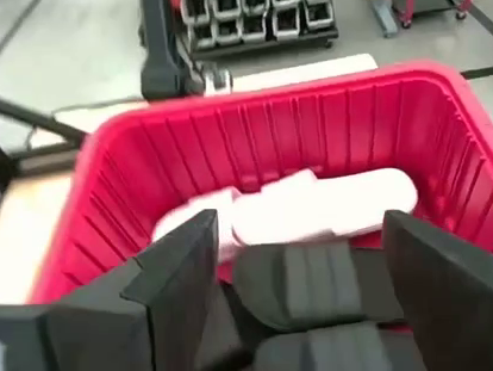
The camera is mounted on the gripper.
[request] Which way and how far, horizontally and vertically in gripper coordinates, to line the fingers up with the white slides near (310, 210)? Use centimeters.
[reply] Move 4.9 centimeters right and 17.6 centimeters down.
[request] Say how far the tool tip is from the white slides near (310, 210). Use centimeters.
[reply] My estimate: 38.5 centimeters.
